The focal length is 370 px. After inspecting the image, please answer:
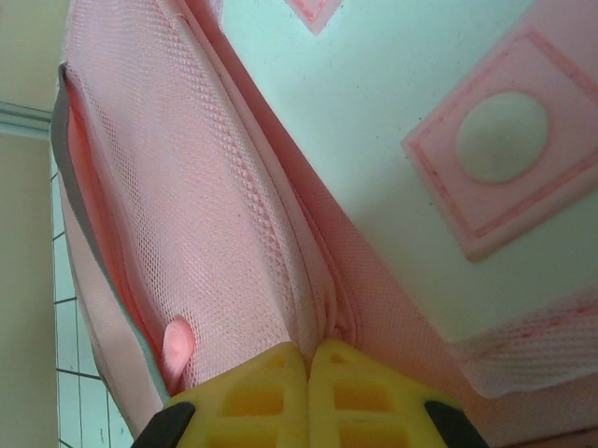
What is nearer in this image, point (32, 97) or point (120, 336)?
point (120, 336)

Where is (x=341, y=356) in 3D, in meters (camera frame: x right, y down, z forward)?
(0.009, 0.028, 0.081)

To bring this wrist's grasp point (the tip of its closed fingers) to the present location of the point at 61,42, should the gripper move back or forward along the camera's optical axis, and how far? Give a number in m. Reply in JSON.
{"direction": "forward", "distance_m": 0.386}

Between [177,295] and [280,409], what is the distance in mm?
81

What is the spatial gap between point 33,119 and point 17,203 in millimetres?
150

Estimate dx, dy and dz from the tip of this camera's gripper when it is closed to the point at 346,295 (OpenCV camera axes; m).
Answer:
(0.011, -0.015, 0.012)

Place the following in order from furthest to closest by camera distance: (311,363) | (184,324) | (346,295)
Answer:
(184,324)
(346,295)
(311,363)

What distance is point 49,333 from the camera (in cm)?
60.3

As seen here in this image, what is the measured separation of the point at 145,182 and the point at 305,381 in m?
0.11

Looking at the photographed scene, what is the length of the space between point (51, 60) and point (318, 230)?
0.58 metres

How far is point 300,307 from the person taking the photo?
0.312 feet

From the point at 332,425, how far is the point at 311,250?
0.168 ft

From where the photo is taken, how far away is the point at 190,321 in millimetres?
135

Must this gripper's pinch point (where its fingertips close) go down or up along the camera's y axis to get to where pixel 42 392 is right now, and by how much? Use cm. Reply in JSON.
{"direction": "down", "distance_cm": 22.8}

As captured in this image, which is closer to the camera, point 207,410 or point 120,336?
point 207,410

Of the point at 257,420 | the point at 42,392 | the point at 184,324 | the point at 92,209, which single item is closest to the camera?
the point at 257,420

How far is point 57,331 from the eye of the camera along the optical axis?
0.56 metres

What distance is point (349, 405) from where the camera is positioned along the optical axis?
2.81 inches

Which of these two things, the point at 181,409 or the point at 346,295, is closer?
the point at 181,409

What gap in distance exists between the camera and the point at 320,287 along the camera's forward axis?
100mm

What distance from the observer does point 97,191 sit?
0.560 feet

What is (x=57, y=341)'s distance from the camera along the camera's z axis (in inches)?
22.04

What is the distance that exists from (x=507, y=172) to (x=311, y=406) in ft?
0.18

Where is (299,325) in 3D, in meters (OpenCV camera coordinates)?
(0.000, 0.025, 0.094)

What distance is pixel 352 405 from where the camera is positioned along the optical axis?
72 millimetres

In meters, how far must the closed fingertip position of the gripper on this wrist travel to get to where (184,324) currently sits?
0.06

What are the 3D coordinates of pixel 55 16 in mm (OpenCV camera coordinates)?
(-291, -253, 438)
